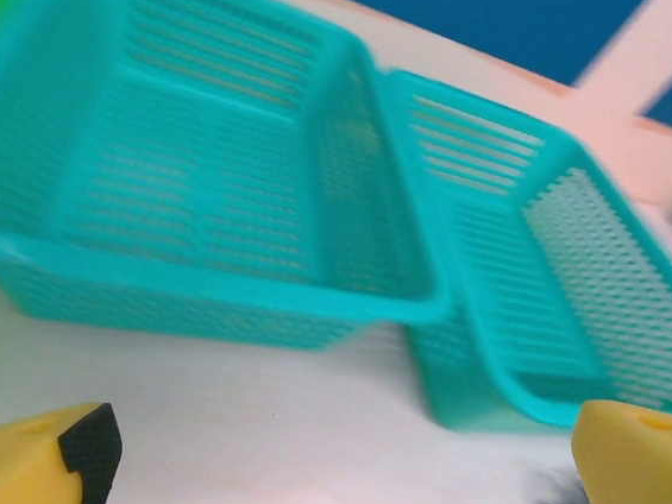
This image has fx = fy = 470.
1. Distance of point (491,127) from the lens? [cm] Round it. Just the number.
50
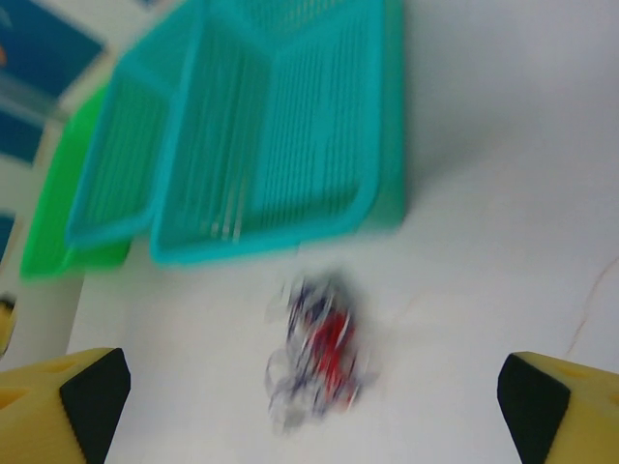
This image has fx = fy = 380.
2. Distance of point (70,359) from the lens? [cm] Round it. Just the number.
8
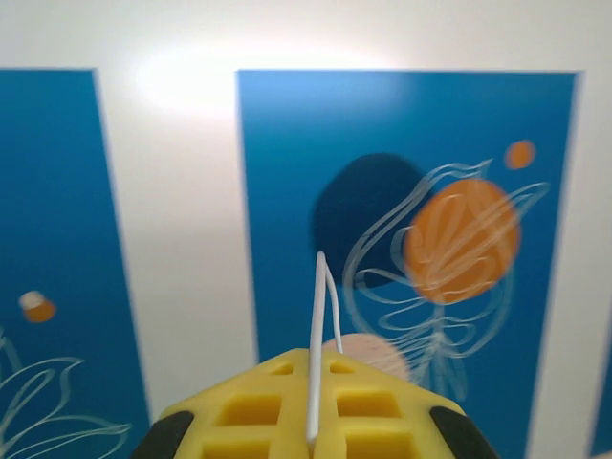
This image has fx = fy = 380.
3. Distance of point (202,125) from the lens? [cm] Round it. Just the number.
36
